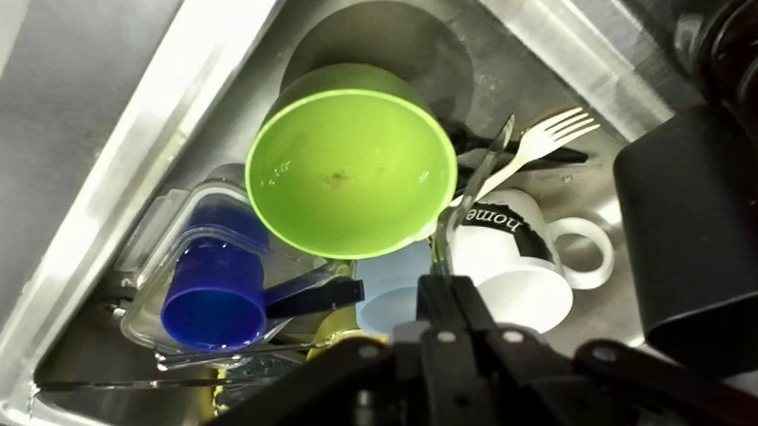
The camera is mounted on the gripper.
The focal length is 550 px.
Operator: If the robot clears objects from left to right in the image, which does it pick first, the blue cup or the white mug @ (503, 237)? Format: JSON
Robot: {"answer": "the blue cup"}
Operator: If the blue cup started tipping sideways toward the white mug, which side of the blue cup, left or right as the camera sees it, would need a brace? Format: JSON
Robot: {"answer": "right"}
